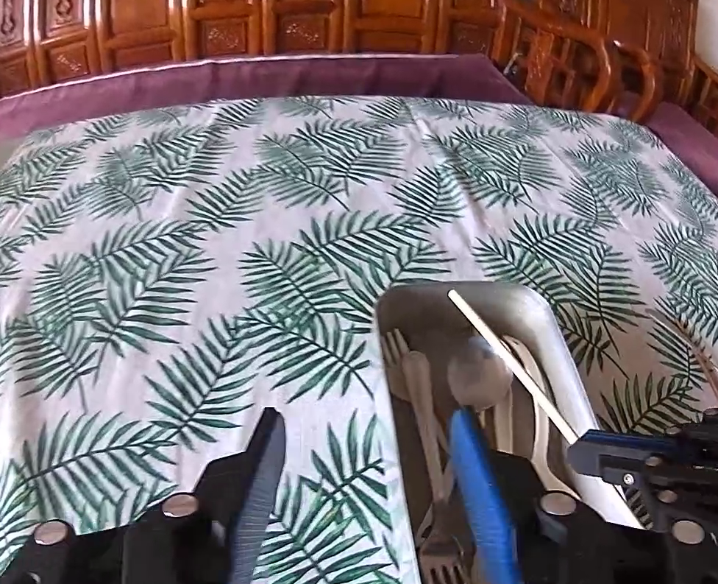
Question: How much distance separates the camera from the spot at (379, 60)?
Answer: 107.8cm

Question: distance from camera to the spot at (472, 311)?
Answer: 29.5cm

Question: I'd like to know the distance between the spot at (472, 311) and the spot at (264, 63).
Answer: 99.7cm

